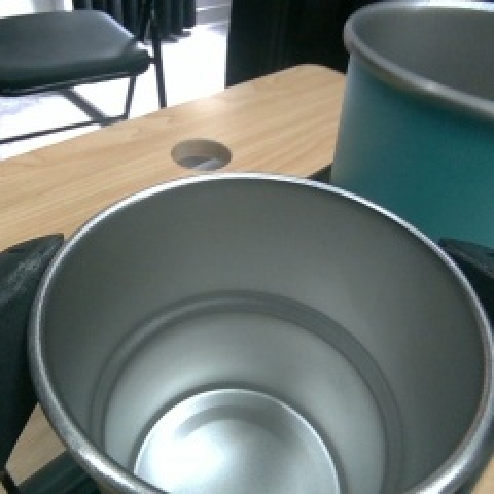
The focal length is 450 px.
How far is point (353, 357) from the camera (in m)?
0.104
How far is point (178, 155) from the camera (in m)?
0.366
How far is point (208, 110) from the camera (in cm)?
42.8
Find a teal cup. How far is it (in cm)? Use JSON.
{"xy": [492, 134], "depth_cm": 8.8}
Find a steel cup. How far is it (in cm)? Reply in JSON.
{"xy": [264, 340], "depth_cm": 11.8}
